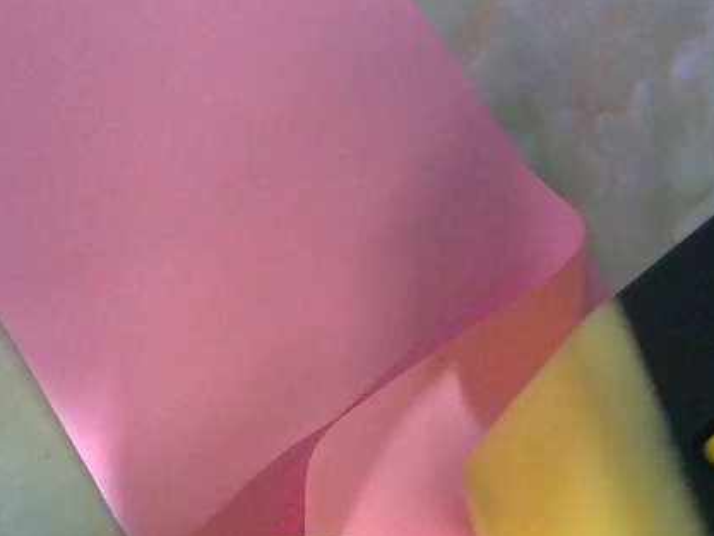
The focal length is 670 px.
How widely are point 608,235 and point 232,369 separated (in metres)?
0.082

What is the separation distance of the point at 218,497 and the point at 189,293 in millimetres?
31

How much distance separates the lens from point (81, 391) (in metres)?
0.091

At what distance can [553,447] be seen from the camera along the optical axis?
8.1cm

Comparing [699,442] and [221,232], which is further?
[221,232]

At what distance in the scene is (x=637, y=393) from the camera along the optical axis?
0.238 ft

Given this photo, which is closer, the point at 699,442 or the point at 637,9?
the point at 699,442

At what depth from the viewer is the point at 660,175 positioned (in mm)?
151

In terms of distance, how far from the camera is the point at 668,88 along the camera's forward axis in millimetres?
162

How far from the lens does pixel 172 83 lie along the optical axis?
0.373 ft

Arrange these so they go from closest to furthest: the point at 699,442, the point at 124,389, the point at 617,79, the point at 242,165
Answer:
the point at 699,442 < the point at 124,389 < the point at 242,165 < the point at 617,79

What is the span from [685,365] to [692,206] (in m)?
0.092

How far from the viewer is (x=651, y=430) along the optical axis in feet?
0.233

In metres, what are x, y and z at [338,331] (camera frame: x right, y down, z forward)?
(-0.003, 0.010, 0.109)

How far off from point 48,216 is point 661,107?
5.20 inches

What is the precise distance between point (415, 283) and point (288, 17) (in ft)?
0.180

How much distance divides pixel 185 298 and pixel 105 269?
1.3 centimetres

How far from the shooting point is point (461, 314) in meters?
0.119

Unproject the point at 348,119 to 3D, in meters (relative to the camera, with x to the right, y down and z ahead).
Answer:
(-0.002, -0.027, 0.125)

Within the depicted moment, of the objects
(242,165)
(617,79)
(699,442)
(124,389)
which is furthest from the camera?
(617,79)

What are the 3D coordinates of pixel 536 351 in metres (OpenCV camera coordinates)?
(0.032, 0.015, 0.122)

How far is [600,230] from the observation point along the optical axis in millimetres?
139

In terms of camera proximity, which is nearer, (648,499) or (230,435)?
(648,499)
